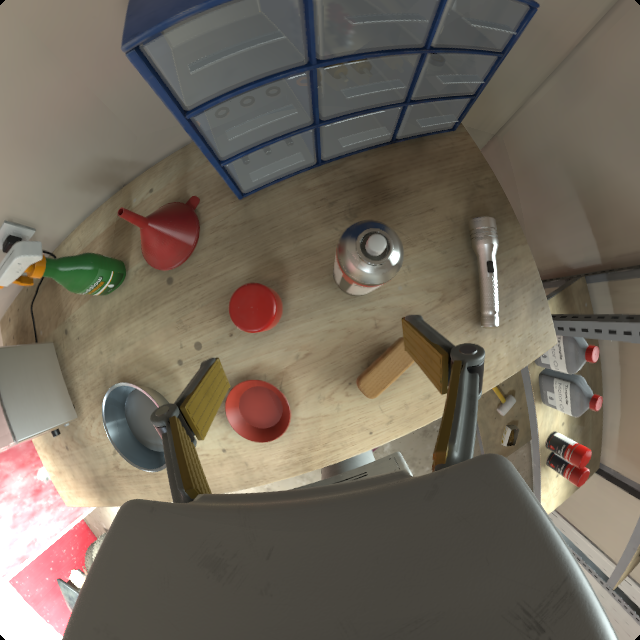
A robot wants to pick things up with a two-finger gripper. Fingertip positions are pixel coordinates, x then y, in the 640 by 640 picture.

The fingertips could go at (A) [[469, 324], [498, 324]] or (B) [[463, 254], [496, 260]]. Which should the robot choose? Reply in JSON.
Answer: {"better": "B", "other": "off_balance"}

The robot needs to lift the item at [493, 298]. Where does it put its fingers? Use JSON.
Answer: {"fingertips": [[465, 259], [497, 258]]}

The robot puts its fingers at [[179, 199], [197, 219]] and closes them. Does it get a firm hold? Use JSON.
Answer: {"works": false, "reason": "slips"}

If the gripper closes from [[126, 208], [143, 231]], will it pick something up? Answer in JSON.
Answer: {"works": true}

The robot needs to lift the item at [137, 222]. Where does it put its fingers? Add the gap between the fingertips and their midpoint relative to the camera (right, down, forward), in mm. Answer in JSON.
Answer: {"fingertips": [[134, 232], [144, 208]], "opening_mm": 35, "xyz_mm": [-236, -130, 282]}

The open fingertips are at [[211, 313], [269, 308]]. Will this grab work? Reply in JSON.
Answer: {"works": false, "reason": "finger_hits_object"}

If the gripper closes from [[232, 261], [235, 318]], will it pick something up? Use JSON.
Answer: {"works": false, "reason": "finger_hits_object"}

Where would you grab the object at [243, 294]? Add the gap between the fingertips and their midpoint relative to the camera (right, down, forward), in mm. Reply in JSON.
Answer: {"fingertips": [[255, 338], [262, 277]], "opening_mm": 84, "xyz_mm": [-83, -16, 360]}

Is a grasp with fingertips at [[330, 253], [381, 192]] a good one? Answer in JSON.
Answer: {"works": false, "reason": "slips"}

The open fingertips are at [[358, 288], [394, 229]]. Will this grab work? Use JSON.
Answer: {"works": true}

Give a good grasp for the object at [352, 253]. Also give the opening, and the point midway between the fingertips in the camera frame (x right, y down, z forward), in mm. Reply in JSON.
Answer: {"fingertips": [[344, 289], [389, 217]], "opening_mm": 83, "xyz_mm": [44, -62, 240]}

